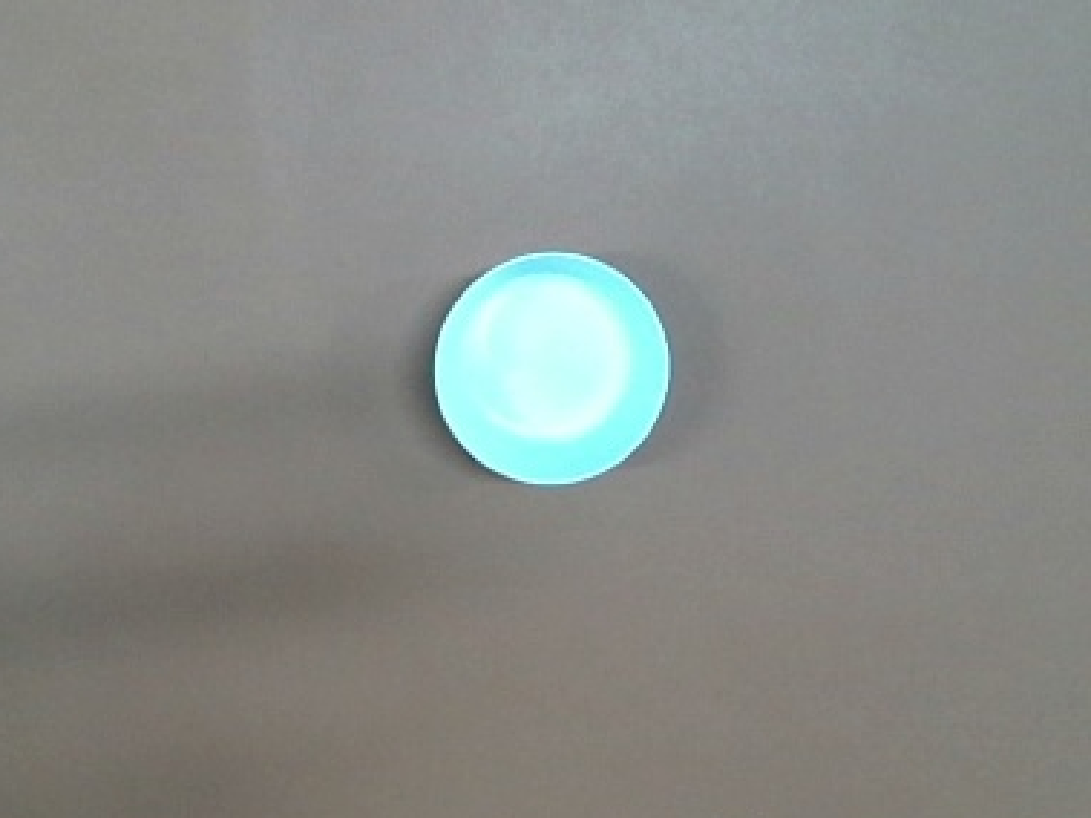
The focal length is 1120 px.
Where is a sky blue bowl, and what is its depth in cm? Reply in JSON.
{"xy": [551, 358], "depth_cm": 60.0}
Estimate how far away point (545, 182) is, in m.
0.589
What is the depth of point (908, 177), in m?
0.584
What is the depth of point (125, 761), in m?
0.661
